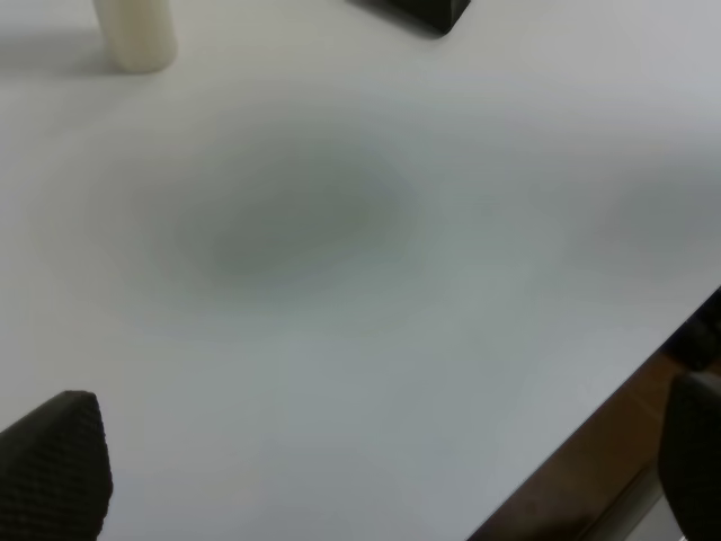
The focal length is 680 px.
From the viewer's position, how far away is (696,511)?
0.111 metres

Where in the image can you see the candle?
(135, 27)

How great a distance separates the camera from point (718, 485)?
4.14 inches

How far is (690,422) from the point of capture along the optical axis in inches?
4.40

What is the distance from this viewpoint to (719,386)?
0.367 feet

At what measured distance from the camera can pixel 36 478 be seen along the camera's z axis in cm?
9.5

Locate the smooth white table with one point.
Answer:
(451, 224)

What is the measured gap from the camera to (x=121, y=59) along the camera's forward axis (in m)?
0.386
